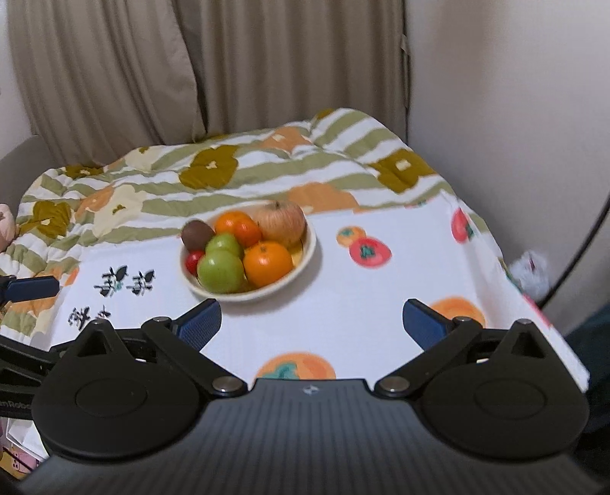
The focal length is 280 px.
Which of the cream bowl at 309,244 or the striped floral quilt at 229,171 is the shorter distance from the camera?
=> the cream bowl
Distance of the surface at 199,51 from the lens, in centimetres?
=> 102.9 centimetres
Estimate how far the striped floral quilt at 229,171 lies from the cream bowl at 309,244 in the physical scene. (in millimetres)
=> 683 millimetres
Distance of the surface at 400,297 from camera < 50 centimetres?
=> yep
